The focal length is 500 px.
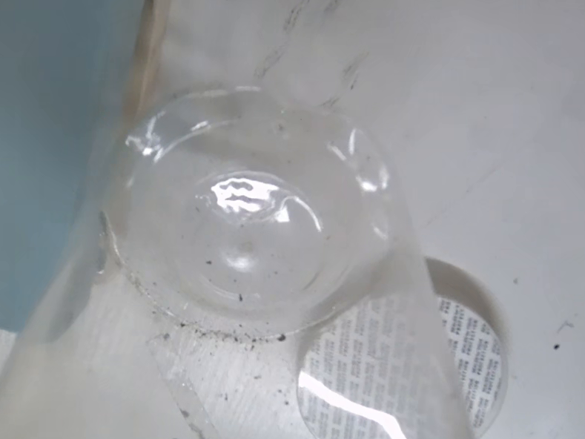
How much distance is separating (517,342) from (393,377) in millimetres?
50

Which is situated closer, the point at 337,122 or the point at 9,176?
the point at 9,176

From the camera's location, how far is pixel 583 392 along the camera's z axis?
0.745 feet

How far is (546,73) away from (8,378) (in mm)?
246

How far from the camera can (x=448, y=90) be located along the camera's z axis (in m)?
0.188

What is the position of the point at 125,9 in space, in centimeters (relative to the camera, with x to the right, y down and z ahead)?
(-4.4, -5.1, 13.1)

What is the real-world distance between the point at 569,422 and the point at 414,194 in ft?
0.402

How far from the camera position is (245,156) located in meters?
0.187

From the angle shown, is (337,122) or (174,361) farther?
(174,361)

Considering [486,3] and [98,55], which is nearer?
[98,55]

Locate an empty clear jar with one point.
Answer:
(252, 213)

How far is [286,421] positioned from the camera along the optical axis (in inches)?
8.92

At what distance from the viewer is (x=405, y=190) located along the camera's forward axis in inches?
7.76

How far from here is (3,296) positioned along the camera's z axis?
0.136m

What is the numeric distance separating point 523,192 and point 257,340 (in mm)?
113

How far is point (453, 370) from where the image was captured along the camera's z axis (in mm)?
220

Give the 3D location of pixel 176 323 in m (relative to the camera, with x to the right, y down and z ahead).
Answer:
(-0.051, 0.043, 0.207)

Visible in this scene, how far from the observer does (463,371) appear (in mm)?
221
